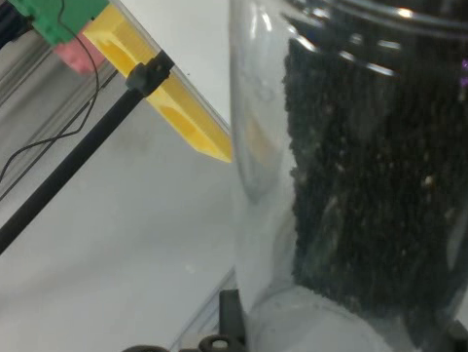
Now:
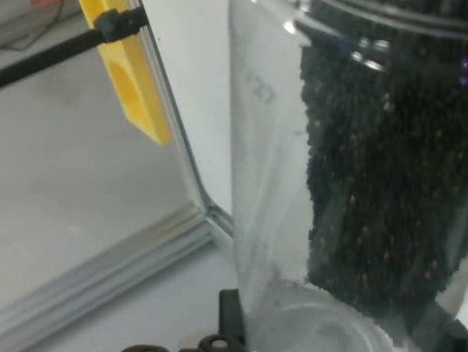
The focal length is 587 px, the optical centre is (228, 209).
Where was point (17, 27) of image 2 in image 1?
[77, 100]
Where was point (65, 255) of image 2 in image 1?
[188, 295]
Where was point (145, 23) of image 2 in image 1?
[172, 65]
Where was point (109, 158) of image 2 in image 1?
[195, 189]
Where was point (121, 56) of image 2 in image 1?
[166, 98]
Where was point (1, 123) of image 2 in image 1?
[93, 193]
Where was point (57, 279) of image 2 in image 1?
[188, 321]
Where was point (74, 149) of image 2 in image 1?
[162, 193]
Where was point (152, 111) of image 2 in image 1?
[212, 136]
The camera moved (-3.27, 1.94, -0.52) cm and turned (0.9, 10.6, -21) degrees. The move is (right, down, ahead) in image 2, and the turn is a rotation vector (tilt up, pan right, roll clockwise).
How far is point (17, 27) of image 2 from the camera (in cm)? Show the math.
In image 1: (77, 100)
Lens distortion: small
Corrected for the turn = (77, 100) rotated by (-0.9, -10.6, 21) degrees = (9, 33)
Parallax in x = 9 − 17 = -8 px, too small to triangulate
Depth by eye ≈ 219.4 cm
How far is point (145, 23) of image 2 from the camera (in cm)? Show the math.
In image 1: (172, 65)
Lens distortion: small
Corrected for the turn = (172, 65) rotated by (-0.9, -10.6, 21) degrees = (118, 40)
Parallax in x = 118 − 145 = -27 px
Pixels from centre = 118 − 228 = -110 px
Depth = (focal length × move right − pixels from centre × move ahead) / parallax = (587 × (-3.27) − (-110) × (-0.52)) / (-27) = (-1919.49 − 57.2) / (-27) = -1976.69 / (-27) = 73.2 cm
